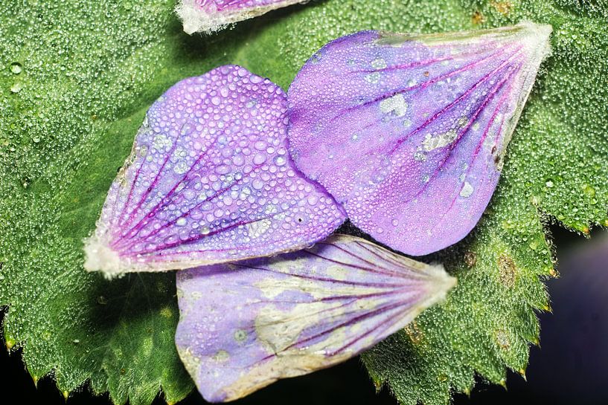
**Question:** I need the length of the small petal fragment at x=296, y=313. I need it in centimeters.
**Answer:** The maximum extent of the small petal fragment at x=296, y=313 is roughly 1.6 cm.

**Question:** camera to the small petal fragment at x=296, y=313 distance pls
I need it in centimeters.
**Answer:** From the lens, the small petal fragment at x=296, y=313 is about 6.2 cm away.

